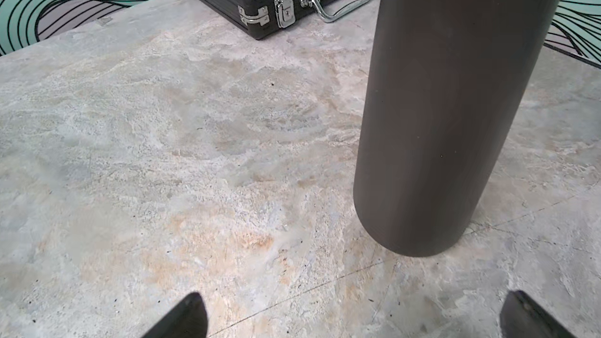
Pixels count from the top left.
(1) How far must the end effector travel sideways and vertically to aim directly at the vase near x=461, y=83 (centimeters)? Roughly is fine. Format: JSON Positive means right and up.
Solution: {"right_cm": 5, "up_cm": 4}
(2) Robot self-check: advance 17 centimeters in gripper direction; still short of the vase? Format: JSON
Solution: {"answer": false}
